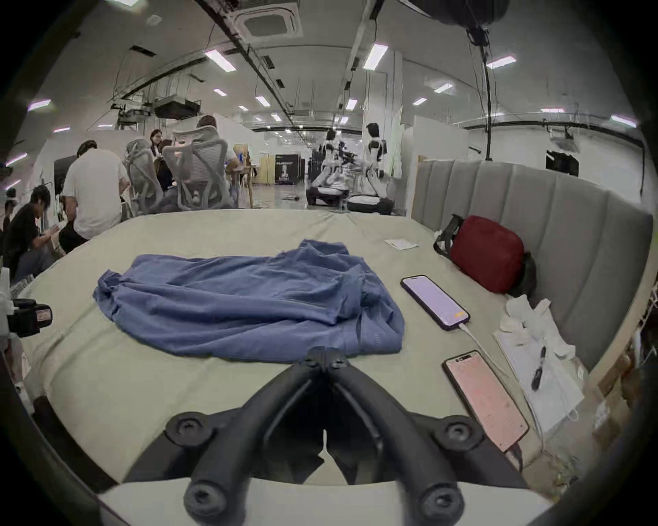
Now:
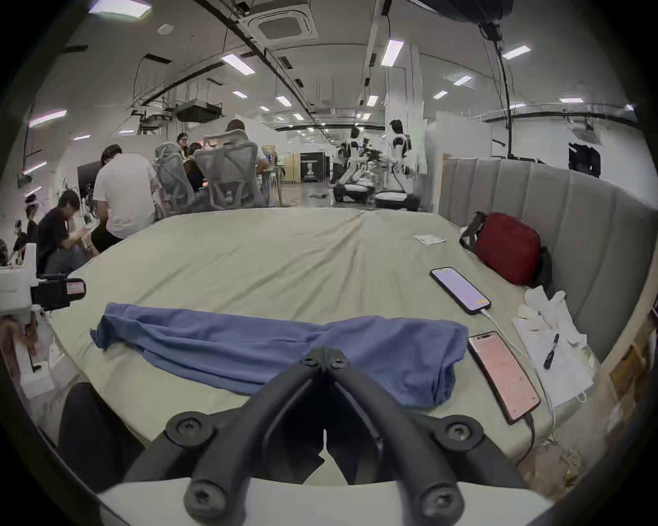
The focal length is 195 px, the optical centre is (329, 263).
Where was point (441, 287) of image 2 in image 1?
[413, 298]
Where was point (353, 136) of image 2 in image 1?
[328, 138]
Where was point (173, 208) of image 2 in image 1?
[141, 207]
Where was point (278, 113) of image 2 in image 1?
[256, 113]
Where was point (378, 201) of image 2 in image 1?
[351, 205]
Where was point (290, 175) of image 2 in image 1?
[264, 177]
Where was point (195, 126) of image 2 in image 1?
[173, 123]
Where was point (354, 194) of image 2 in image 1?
[327, 197]
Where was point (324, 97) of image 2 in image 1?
[303, 99]
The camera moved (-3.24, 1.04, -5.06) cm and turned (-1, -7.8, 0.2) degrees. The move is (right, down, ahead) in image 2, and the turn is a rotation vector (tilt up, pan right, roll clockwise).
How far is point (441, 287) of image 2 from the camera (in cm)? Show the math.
In image 1: (413, 298)
Lens distortion: too large to triangulate
Depth by eye ≈ 39.3 cm
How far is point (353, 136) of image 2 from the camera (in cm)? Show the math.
In image 1: (328, 138)
Lens distortion: too large to triangulate
Depth by eye ≈ 326.9 cm
